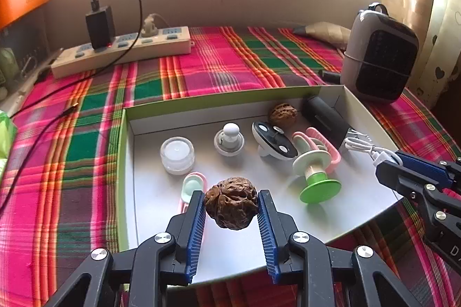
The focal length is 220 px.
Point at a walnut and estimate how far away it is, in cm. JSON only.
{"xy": [231, 201], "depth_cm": 9.9}
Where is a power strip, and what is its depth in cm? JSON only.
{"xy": [171, 41], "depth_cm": 29.9}
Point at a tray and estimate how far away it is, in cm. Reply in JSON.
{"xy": [147, 191], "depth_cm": 15.6}
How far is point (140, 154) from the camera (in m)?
0.179
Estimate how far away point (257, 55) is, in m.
0.332
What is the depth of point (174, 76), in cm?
26.4
